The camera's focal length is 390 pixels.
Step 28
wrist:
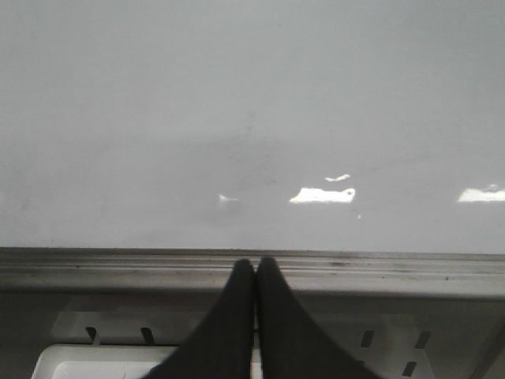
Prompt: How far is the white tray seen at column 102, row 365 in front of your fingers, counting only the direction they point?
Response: about 5.1 inches

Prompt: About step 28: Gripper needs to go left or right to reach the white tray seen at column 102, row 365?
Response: left

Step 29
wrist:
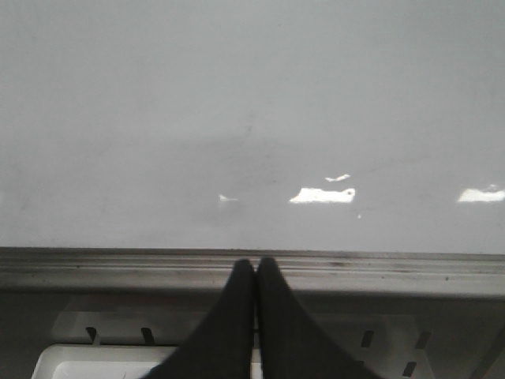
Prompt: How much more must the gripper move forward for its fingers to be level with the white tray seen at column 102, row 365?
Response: about 5.1 inches

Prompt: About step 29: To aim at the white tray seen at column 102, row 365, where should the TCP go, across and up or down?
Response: left: 4.5 inches, then down: 6.4 inches

